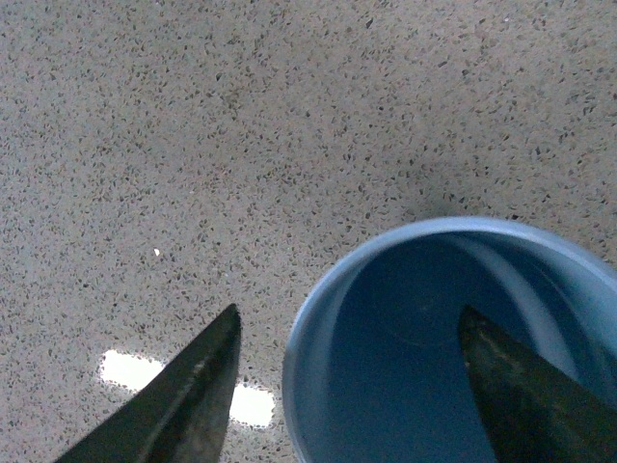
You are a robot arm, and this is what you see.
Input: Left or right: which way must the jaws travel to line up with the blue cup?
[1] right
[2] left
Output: [1] right
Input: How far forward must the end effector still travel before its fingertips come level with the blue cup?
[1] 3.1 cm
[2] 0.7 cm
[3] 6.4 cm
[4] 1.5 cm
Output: [3] 6.4 cm
